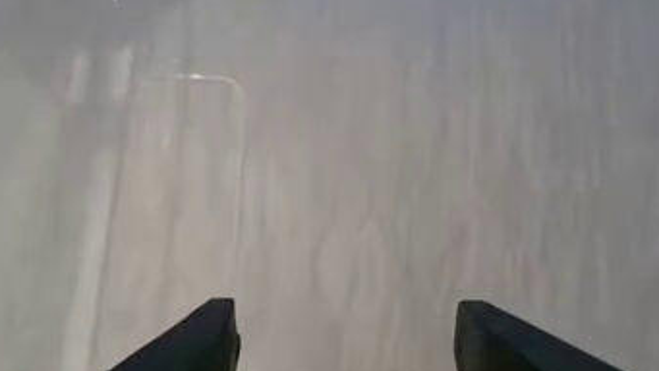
Find which of the surface at column 217, row 165 and the surface at column 385, row 10 lies farther from the camera. Use a full sentence.
From the camera's viewpoint, the farther of the surface at column 217, row 165 and the surface at column 385, row 10 is the surface at column 385, row 10.
depth from camera for the surface at column 493, row 346
Use a full sentence.
From where the picture was taken, the surface at column 493, row 346 is about 8.8cm away.
Compute the norm of the vector from the surface at column 513, row 0 to the surface at column 136, row 254. Use a full sentence.
distance from the surface at column 513, row 0 to the surface at column 136, row 254 is roughly 19.2cm
From this vantage point, how far off is the surface at column 136, row 254? Use a full sentence.
The camera depth at the surface at column 136, row 254 is 21.9cm.
is the surface at column 254, row 134 closer than 10cm to the camera
no
Calculate the distance from the surface at column 254, row 134 to the surface at column 372, row 130. Use a full sentence.
The vector from the surface at column 254, row 134 to the surface at column 372, row 130 has a length of 4.6cm.
